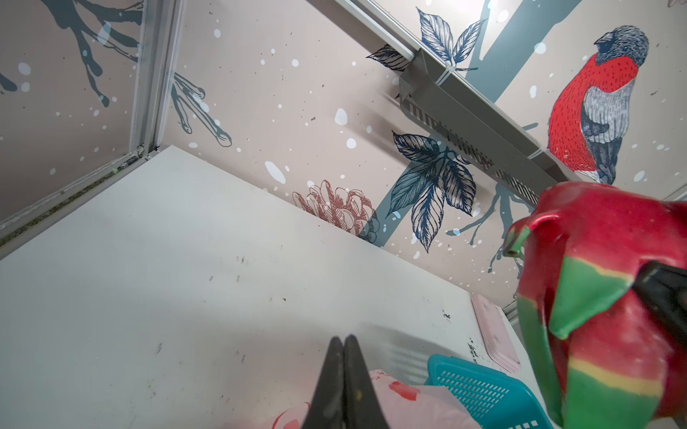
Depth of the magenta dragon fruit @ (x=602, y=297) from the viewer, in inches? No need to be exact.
Estimated at 5 inches.
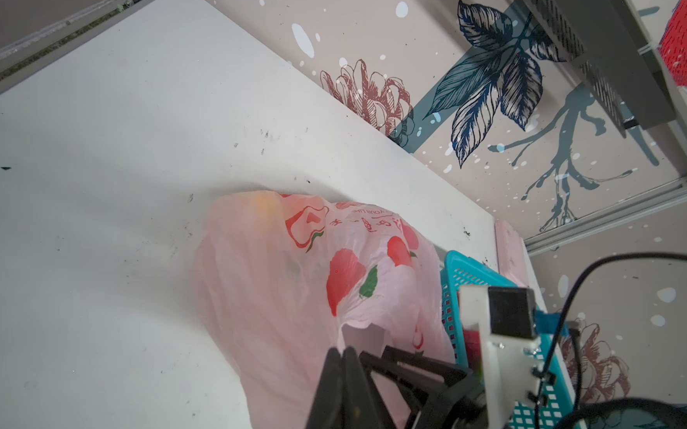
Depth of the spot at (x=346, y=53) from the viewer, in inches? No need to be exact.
Estimated at 22 inches.
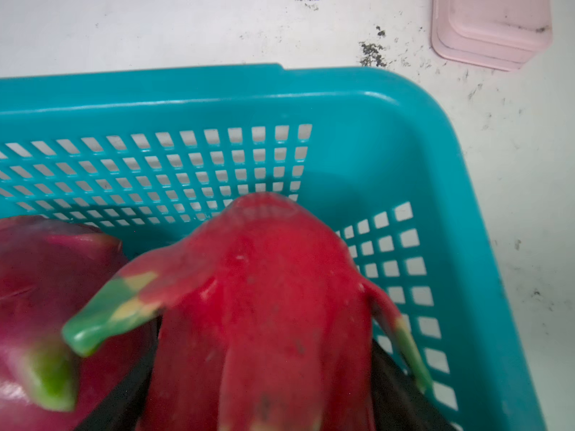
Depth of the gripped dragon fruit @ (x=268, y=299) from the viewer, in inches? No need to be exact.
Estimated at 3 inches.
